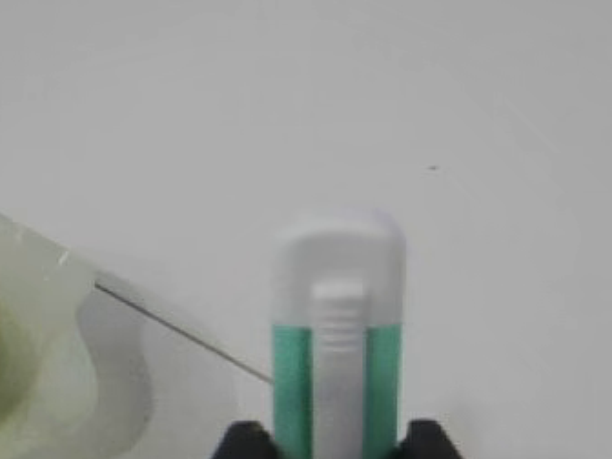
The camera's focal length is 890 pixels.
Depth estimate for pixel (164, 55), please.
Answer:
The depth is 620 millimeters.
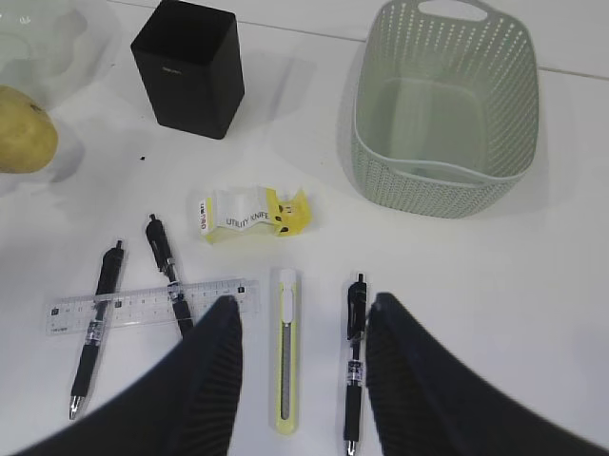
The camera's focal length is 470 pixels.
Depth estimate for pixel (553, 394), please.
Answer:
The depth is 366 millimeters.
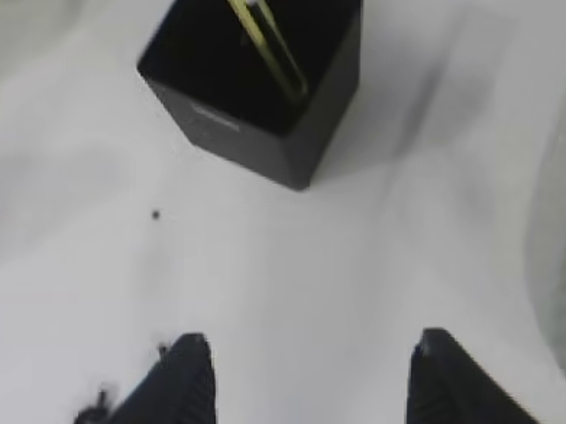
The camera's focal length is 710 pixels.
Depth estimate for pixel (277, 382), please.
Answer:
The depth is 365 millimeters.
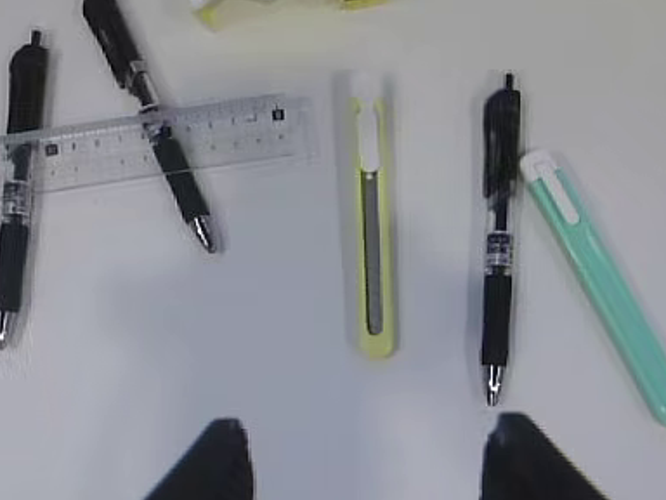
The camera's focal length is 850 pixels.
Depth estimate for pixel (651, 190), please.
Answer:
The depth is 366 millimeters.
